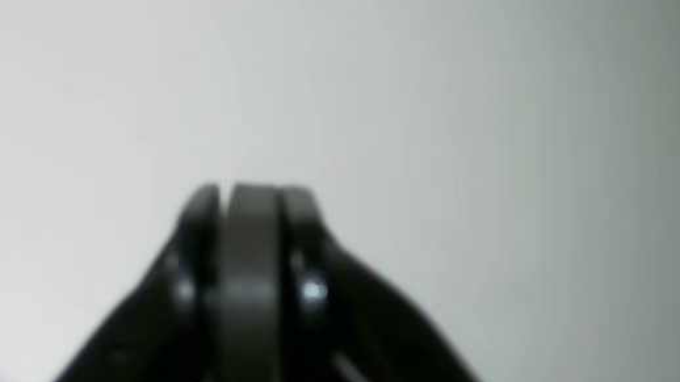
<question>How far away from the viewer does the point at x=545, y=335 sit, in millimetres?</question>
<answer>279mm.</answer>
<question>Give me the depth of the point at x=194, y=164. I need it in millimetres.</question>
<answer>260mm.</answer>
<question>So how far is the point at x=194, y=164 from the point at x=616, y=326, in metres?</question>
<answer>0.175m.</answer>
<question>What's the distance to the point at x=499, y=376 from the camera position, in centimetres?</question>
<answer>26.6cm.</answer>
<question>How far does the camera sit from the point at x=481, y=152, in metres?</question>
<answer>0.300m.</answer>
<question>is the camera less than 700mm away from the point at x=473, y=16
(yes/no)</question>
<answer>Yes.</answer>
